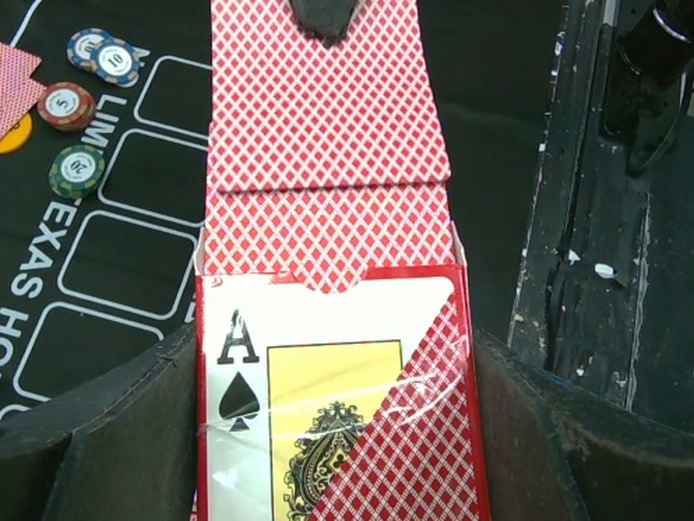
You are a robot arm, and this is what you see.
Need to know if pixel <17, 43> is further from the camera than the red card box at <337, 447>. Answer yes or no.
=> Yes
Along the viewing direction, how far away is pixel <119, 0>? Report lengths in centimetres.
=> Maybe 51 centimetres.
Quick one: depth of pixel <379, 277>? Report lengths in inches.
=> Its depth is about 5 inches.
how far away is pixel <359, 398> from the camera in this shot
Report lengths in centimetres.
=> Somewhere near 12 centimetres.
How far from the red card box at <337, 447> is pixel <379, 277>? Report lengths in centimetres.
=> About 4 centimetres apart.
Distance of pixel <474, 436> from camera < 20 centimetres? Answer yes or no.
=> Yes
